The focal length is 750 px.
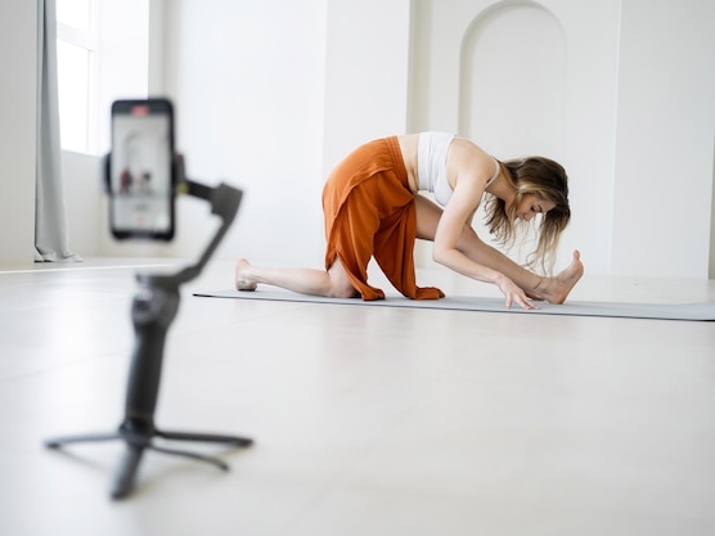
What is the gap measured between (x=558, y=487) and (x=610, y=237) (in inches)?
232

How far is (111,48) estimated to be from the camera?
6801mm

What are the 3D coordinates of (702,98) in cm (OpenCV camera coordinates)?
(274, -135, 589)

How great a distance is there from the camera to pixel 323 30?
6.81 m

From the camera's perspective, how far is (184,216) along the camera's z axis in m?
7.04

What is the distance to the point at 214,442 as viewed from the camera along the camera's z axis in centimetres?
75

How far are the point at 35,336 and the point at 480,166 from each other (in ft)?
4.40

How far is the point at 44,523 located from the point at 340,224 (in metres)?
1.93

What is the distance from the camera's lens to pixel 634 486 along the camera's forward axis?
2.18ft

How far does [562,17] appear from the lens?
6.29 meters

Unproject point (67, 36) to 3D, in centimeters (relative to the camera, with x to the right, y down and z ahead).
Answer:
(-238, -190, 616)

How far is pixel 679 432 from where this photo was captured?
2.83 feet

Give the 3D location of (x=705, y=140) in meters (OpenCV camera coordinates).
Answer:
(2.77, -1.01, 5.90)

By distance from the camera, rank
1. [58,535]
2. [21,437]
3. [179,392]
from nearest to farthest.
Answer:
1. [58,535]
2. [21,437]
3. [179,392]

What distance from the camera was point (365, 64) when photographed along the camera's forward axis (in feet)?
21.0

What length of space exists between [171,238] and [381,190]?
190cm

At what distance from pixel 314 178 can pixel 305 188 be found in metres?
0.13

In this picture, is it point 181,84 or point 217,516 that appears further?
point 181,84

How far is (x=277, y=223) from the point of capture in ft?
22.7

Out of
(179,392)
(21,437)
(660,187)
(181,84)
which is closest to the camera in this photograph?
(21,437)

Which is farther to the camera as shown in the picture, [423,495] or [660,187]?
[660,187]

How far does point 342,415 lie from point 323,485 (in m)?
0.25

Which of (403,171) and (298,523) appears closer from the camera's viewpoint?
(298,523)
